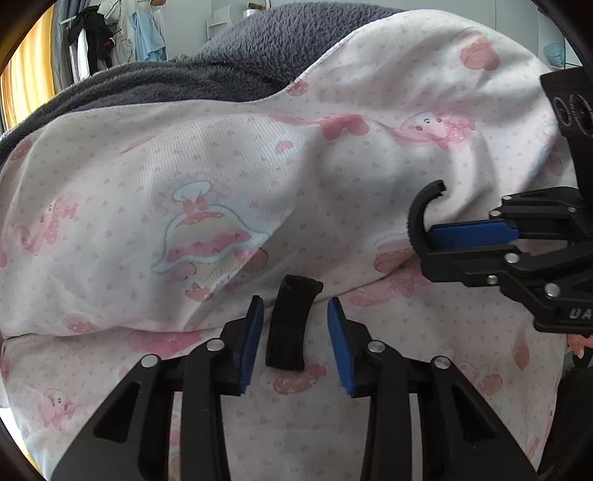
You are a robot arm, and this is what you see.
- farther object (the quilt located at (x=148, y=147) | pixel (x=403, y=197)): pixel (x=403, y=197)
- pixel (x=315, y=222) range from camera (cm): 10.7
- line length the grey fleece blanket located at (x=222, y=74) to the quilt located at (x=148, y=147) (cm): 12.0
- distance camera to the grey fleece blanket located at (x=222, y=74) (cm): 15.6
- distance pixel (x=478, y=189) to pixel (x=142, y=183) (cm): 19.0
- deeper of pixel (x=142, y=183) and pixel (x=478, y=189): pixel (x=478, y=189)
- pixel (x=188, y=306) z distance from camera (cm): 9.8
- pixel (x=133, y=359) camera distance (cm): 10.1
